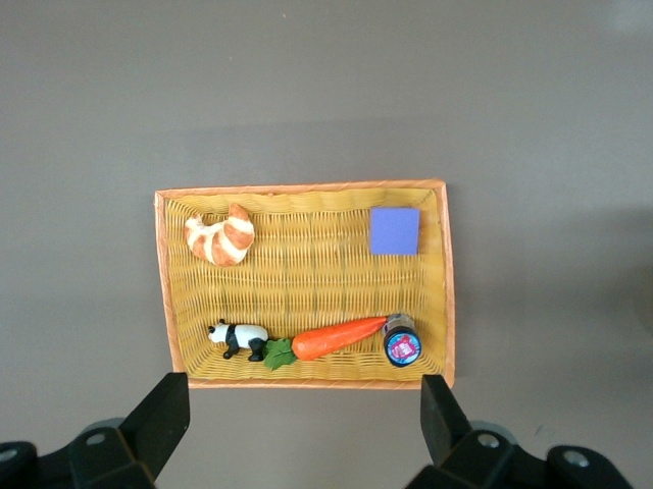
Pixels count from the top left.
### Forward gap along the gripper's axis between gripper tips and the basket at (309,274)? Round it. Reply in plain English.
Depth-wise, along the approach, the basket at (309,274) lies in front of the fingers by 43 cm.

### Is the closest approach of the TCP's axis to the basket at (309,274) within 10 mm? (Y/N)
N

